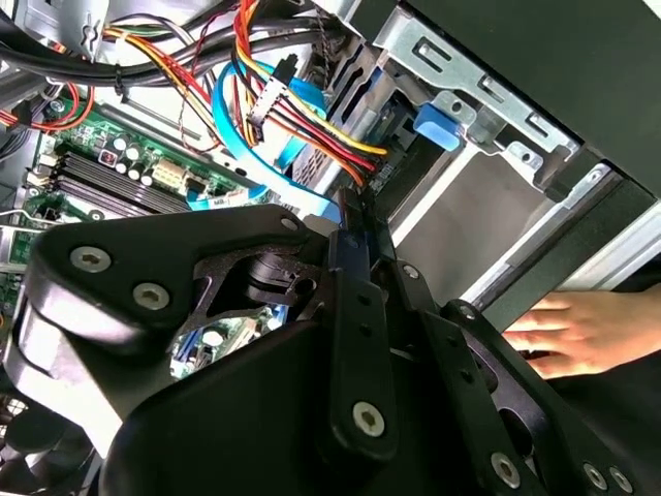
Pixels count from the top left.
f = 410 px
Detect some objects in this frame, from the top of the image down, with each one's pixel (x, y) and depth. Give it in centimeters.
silver metal bracket: [77, 25]; 20.4 cm
silver metal bracket: [407, 40]; 11.9 cm
black cable: [37, 56]; 19.0 cm
black cable: [74, 70]; 20.6 cm
black cable connector: [284, 72]; 12.9 cm
black cable connector: [23, 112]; 23.2 cm
blue plastic latch: [431, 123]; 14.0 cm
green motherboard: [102, 167]; 28.6 cm
blue flat cable: [292, 193]; 15.2 cm
blue flat cable: [254, 194]; 25.7 cm

